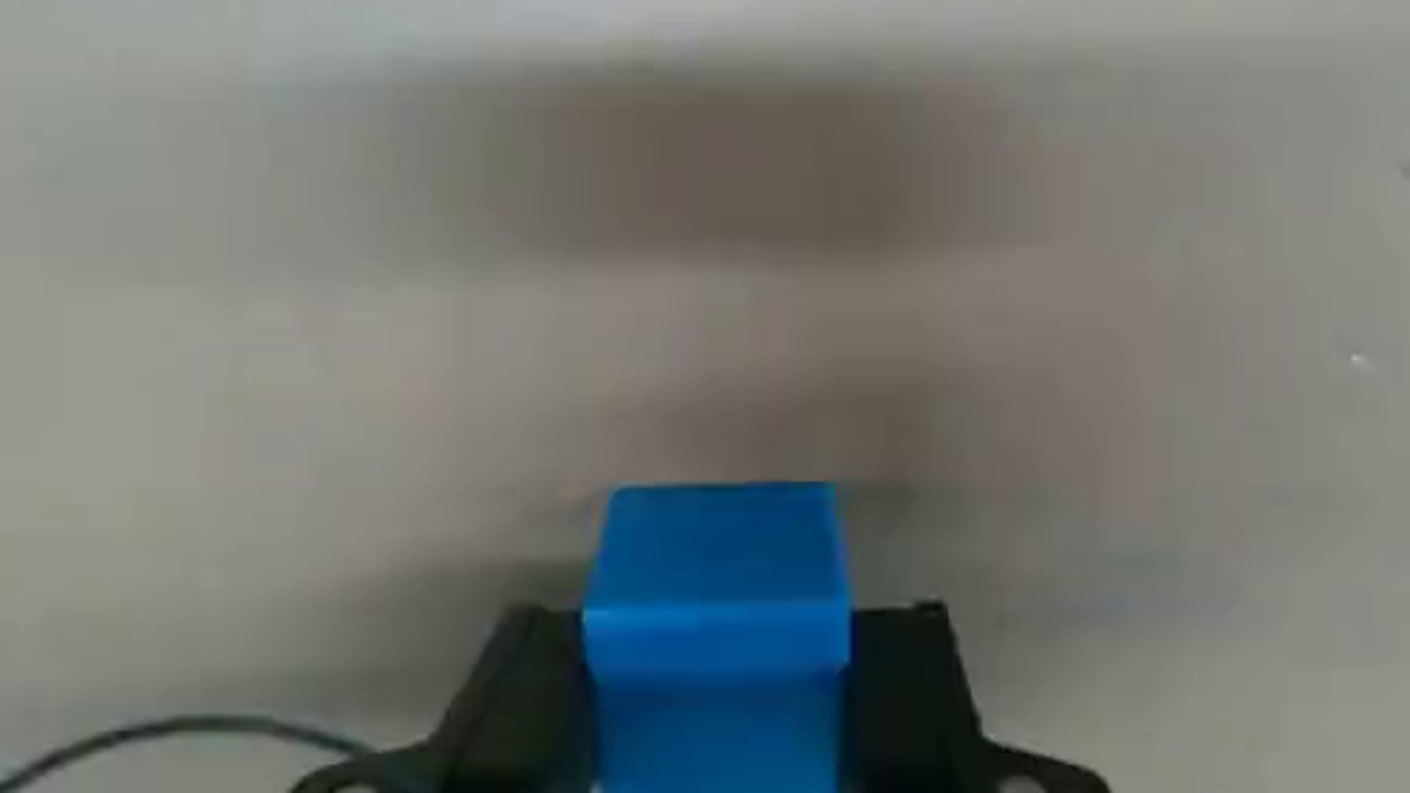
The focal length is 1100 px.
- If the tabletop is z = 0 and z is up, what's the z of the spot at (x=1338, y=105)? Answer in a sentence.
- It's 0.0 cm up.
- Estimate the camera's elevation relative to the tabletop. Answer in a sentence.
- It's 15.7 cm up.
